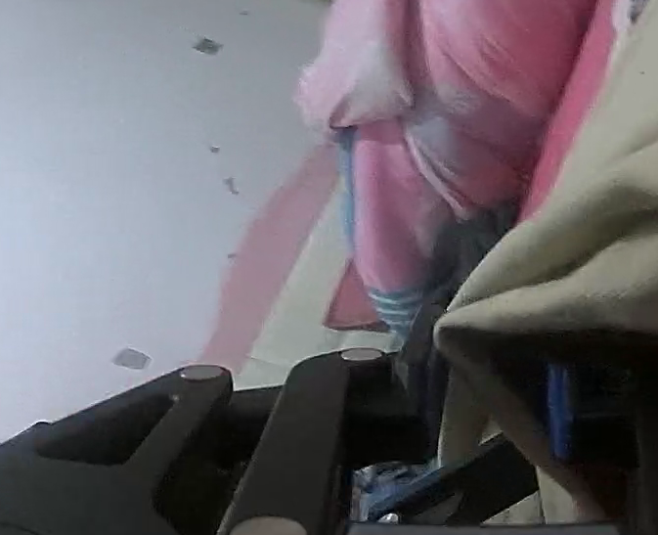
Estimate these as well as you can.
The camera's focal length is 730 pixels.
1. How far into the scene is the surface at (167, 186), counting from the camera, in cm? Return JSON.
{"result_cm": 214.2}
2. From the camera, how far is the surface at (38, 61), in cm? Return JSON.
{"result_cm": 240.7}
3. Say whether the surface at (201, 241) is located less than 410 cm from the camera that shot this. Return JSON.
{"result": true}
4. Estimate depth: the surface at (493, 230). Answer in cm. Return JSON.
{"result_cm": 91.7}
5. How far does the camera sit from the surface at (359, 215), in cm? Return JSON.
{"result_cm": 106.7}
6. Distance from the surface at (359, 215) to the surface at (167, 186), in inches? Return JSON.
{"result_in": 47.6}
